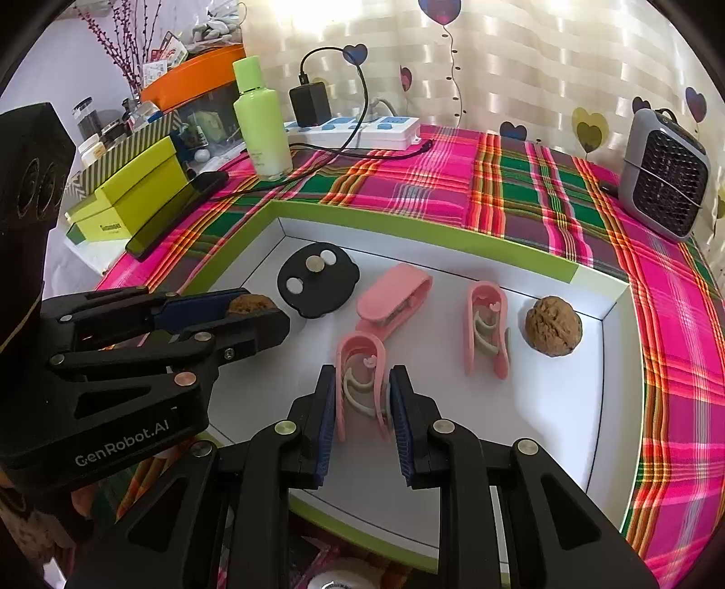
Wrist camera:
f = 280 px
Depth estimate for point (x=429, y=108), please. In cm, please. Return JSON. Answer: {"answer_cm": 35.7}
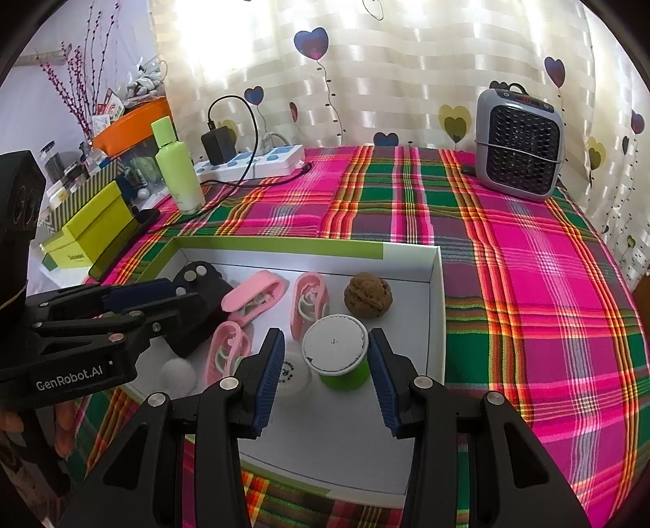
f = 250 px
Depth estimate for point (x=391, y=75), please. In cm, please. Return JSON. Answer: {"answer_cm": 31.7}
